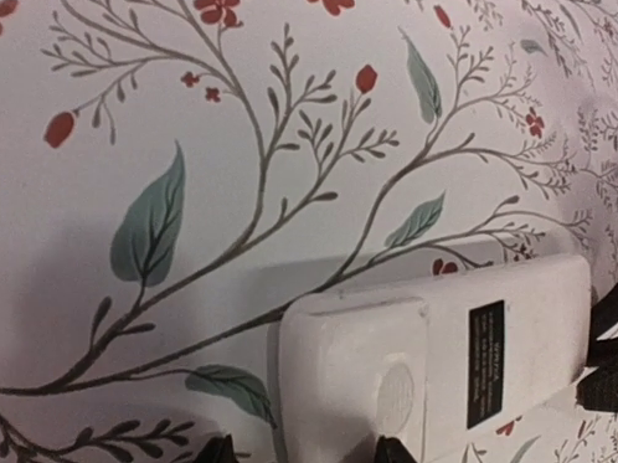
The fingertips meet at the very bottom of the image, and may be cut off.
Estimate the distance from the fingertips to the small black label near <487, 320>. About 63 mm straight-line.
